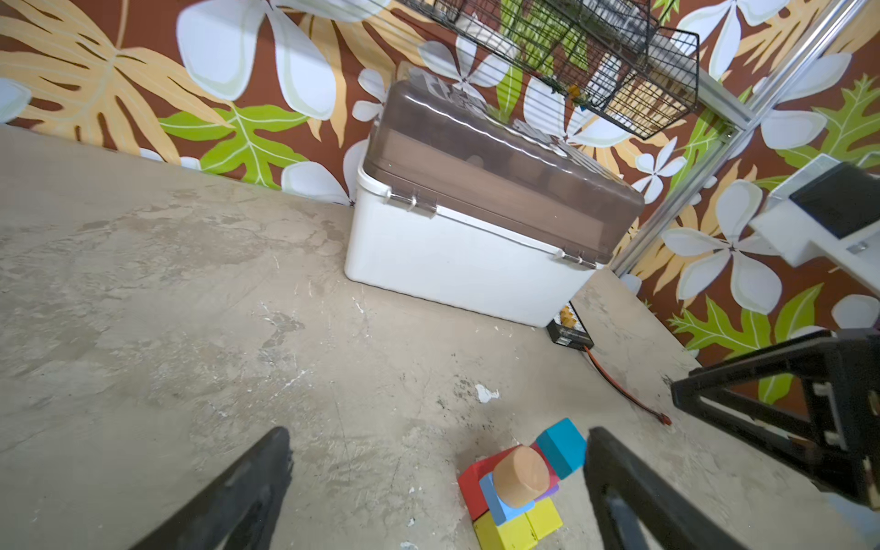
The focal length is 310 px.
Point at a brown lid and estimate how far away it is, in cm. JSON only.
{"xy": [499, 173], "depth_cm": 32.0}
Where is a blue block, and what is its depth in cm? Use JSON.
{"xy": [560, 442], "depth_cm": 22.3}
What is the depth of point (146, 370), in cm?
23.3
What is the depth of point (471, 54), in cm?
46.3
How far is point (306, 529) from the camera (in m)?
0.204
